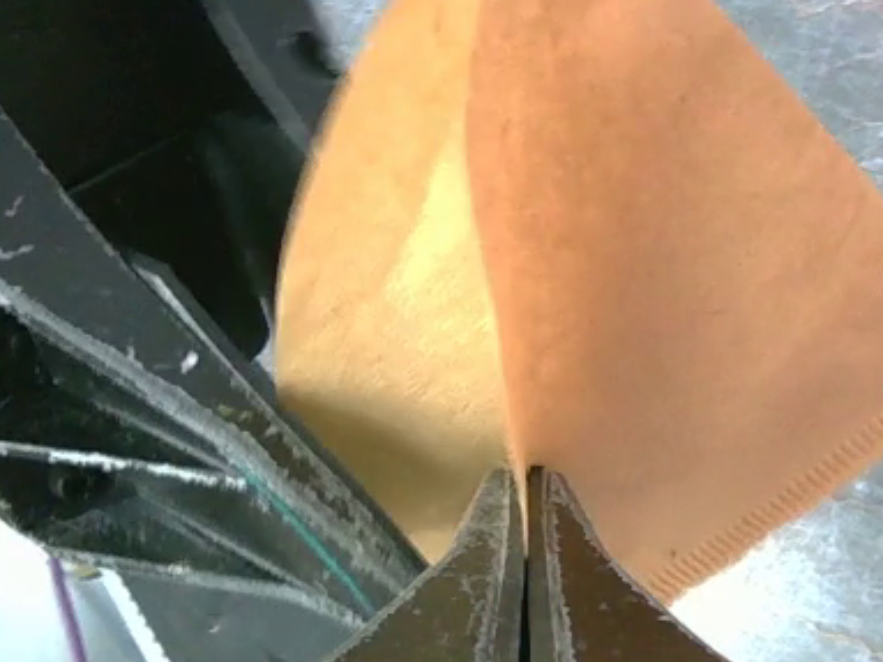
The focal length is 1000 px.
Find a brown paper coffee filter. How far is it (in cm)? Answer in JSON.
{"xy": [614, 291], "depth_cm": 14.6}
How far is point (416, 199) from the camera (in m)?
0.14
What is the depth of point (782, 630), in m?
0.36
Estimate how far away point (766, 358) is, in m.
0.15
